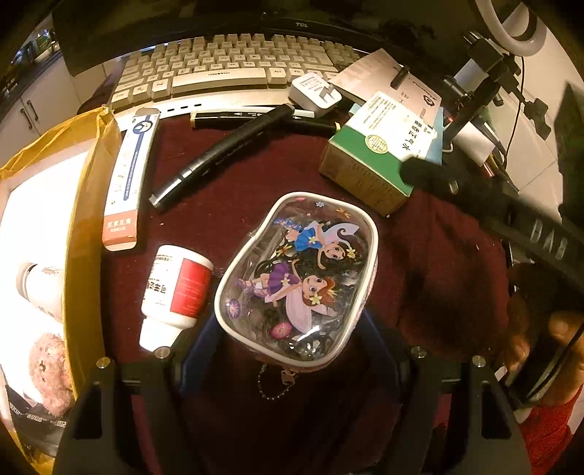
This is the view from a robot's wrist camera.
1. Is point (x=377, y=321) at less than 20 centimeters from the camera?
Yes.
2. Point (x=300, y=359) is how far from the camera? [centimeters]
Roughly 8.4 centimeters.
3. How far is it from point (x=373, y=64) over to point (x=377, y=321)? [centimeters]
Roughly 33.8 centimeters.
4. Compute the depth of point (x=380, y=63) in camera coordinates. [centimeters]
Roughly 23.6 centimeters.
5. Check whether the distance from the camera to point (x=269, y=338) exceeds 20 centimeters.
No.
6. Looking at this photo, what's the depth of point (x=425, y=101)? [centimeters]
Roughly 24.1 centimeters.
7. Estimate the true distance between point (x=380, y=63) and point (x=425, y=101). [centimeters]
Roughly 8.9 centimeters.
